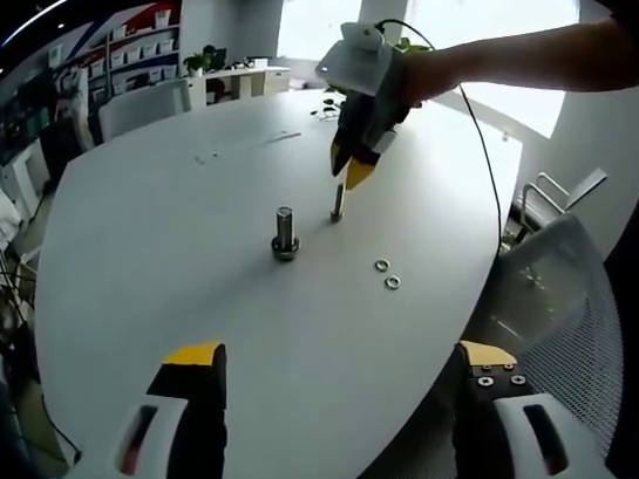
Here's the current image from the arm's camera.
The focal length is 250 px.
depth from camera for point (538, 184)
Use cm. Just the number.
129.7

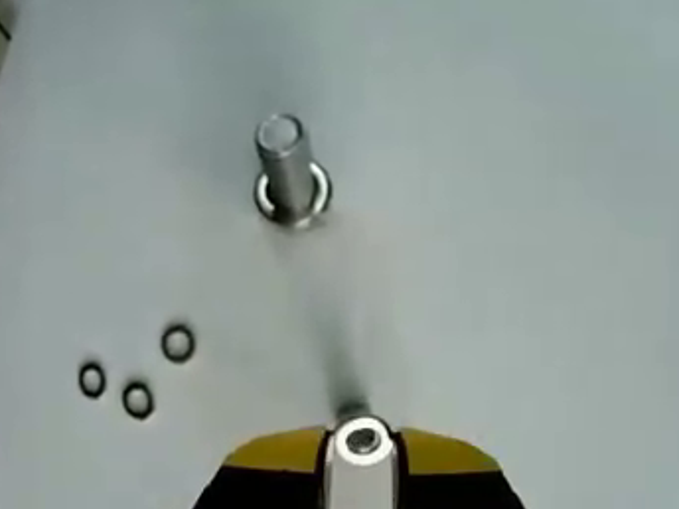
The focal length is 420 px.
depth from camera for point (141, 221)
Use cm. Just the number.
20.7

